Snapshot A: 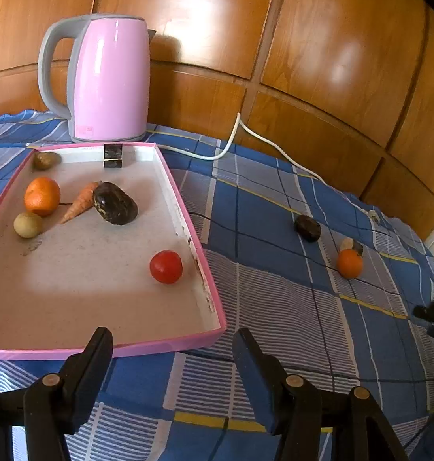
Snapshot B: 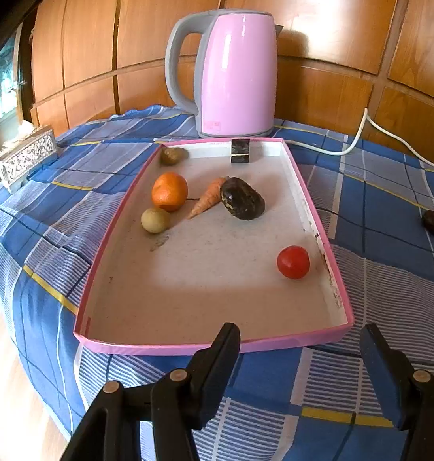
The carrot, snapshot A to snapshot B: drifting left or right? Right.
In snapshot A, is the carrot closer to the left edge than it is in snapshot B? Yes.
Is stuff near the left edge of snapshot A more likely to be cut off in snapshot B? No.
